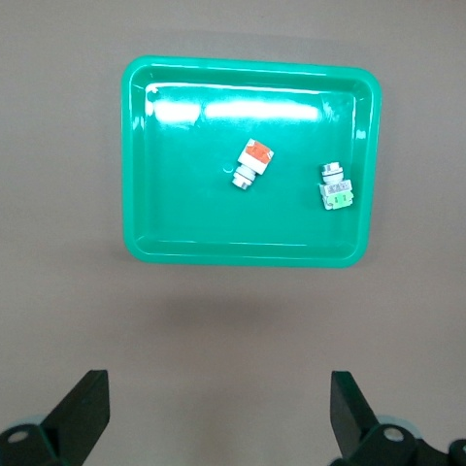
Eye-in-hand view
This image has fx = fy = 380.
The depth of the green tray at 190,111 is 19.8 in.
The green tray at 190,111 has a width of 13.0 in.
